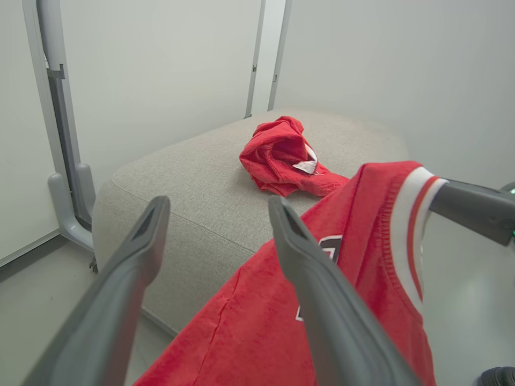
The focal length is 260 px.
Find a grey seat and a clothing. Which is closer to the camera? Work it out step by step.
Grey seat: at (192, 172), depth ≈ 47.5 cm
Clothing: at (278, 157), depth ≈ 40.9 cm
Comparison: 40.9 < 47.5
Answer: clothing
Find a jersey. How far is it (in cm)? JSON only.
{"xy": [379, 197], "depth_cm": 16.2}
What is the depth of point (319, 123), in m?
0.828
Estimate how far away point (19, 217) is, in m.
0.619
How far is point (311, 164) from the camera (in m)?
0.383
